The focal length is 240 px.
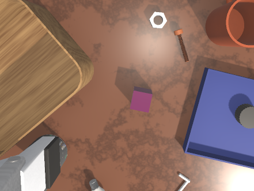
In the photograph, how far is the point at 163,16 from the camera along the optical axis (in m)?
0.377

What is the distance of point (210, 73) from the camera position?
404 mm

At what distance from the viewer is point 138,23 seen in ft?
1.297

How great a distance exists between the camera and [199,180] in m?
0.455

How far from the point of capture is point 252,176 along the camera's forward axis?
1.466 feet

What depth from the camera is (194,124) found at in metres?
0.427

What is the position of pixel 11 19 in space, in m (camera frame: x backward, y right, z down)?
(-0.399, -0.194, -0.129)

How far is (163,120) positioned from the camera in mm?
432

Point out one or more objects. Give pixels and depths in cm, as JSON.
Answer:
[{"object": "block", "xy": [141, 99], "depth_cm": 38.7}, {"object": "bin", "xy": [2, 80], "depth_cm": 42.9}, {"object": "tray", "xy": [222, 123], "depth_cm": 42.4}, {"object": "nut", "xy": [163, 18], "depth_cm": 37.8}, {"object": "bolt", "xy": [181, 43], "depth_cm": 38.8}, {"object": "mug", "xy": [243, 19], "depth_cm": 37.9}]

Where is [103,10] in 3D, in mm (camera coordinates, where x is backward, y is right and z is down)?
(-394, -40, -146)

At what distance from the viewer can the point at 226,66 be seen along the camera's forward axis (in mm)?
403
